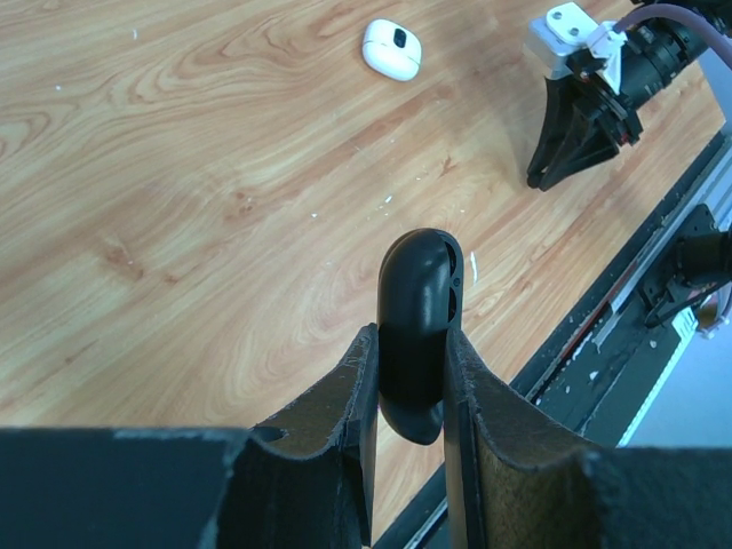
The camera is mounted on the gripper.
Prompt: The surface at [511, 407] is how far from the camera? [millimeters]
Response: I'd estimate 86 mm.

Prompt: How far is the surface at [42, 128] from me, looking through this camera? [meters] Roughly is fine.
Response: The camera is 0.33 m from the surface at [42, 128].

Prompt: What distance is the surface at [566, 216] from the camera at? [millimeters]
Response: Around 528 mm.

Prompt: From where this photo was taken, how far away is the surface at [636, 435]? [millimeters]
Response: 536 mm, roughly.

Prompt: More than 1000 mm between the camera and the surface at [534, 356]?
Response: No.

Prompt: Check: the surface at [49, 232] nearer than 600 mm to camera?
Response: Yes.

